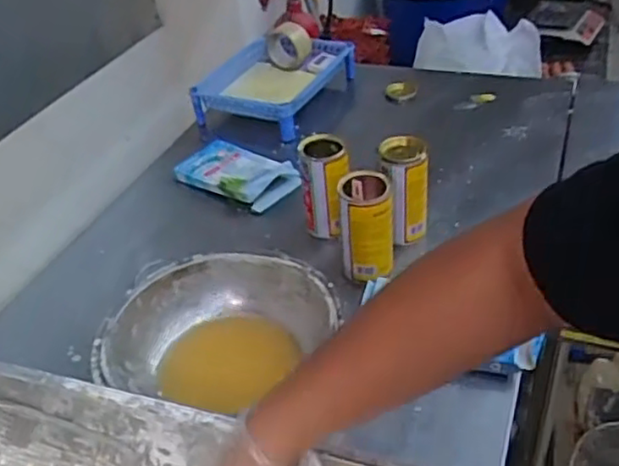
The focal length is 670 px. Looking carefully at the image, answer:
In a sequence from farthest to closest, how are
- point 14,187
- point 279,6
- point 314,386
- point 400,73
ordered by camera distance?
point 279,6, point 400,73, point 14,187, point 314,386

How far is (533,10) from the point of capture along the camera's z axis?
8.547 feet

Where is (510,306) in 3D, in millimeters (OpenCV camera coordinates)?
(134, 49, 444)

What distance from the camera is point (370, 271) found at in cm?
90.6

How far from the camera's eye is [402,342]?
0.457m

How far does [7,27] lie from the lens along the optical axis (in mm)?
1364

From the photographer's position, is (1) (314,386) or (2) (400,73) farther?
(2) (400,73)

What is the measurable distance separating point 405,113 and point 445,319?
0.832 metres

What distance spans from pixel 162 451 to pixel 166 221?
489mm

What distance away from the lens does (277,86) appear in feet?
4.585

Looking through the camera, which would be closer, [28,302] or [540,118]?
[28,302]

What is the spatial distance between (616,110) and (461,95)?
269mm

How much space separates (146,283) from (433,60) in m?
1.299

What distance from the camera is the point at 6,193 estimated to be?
4.024 feet

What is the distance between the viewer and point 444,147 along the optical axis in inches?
43.93

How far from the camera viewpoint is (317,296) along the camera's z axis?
30.81 inches

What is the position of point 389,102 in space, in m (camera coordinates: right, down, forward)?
(0.153, -0.247, 1.262)

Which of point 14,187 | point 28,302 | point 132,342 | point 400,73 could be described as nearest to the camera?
point 132,342

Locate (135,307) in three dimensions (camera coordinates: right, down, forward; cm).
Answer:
(-20.3, 8.6, 77.7)

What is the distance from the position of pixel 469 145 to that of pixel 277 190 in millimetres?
335

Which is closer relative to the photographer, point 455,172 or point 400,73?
point 455,172

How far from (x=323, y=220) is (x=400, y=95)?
0.407m

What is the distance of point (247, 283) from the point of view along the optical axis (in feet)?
2.649
